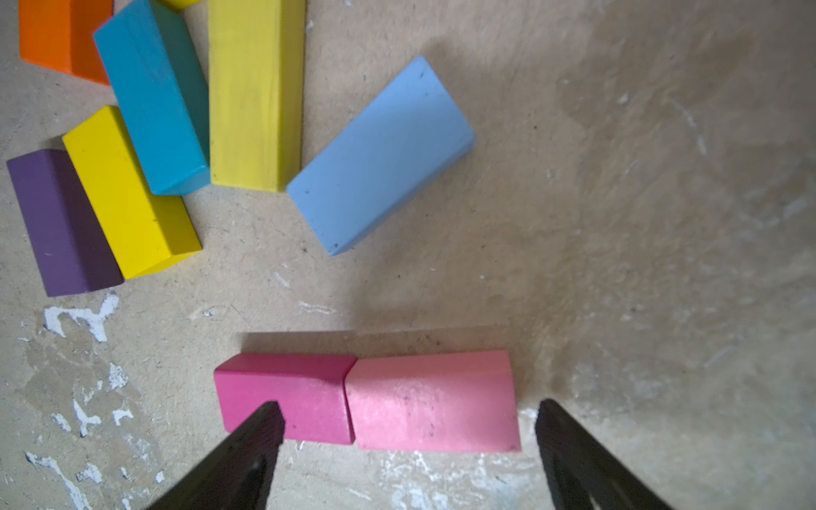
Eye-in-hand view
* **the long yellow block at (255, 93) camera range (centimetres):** 9.9
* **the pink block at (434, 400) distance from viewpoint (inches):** 4.0
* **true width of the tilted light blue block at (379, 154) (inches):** 1.2
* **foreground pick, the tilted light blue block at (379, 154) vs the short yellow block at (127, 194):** tilted light blue block
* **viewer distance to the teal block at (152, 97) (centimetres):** 10.7
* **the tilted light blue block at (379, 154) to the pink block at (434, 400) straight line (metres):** 0.080
